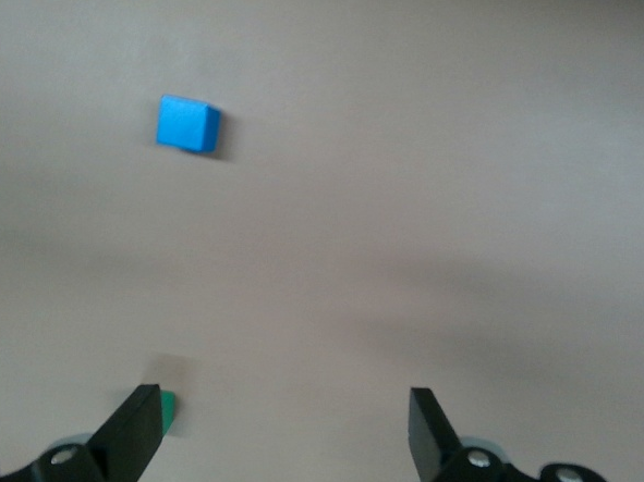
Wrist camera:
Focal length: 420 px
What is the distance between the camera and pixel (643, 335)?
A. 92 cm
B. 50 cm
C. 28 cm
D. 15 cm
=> B
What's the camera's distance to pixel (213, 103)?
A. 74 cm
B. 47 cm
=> B
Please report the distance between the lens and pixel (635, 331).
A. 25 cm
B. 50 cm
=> B
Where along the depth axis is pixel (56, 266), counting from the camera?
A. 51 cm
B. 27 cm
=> A
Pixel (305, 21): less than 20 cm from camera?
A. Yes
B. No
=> B
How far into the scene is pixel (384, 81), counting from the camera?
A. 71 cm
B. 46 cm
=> B
